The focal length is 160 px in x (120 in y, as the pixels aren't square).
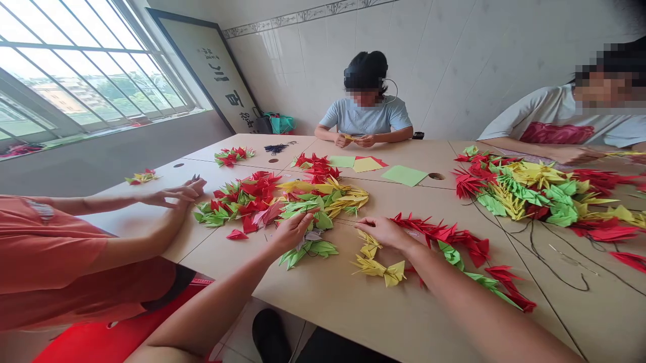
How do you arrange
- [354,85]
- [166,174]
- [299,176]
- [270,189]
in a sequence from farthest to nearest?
[166,174] > [354,85] > [299,176] > [270,189]

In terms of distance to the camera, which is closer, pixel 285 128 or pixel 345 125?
pixel 345 125

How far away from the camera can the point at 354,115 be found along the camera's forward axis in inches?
37.37

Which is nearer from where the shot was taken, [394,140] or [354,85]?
[354,85]

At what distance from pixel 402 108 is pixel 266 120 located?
1.740m

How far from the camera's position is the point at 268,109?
209.5cm

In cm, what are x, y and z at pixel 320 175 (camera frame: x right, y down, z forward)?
(1.1, -3.4, 56.8)

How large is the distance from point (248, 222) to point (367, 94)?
0.911 m

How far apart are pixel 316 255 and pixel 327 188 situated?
245mm

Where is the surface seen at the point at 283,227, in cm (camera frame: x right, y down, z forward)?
(-7.0, 12.3, 32.7)

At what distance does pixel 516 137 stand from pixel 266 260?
1275 millimetres

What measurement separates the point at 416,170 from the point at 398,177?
0.351ft

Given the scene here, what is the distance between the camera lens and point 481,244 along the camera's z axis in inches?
13.52

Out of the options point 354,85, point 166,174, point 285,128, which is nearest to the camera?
point 354,85

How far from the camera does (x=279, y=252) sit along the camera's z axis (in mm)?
300

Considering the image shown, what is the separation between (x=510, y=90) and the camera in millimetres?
1364

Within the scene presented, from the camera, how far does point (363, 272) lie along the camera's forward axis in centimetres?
31.6

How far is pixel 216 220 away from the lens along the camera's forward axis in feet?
1.595

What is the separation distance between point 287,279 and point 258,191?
0.350m

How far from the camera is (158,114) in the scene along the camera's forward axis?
4.696 feet

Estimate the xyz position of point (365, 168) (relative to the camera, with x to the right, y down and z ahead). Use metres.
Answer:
(0.206, -0.081, 0.687)

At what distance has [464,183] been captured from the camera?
1.651 feet

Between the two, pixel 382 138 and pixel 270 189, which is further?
pixel 382 138
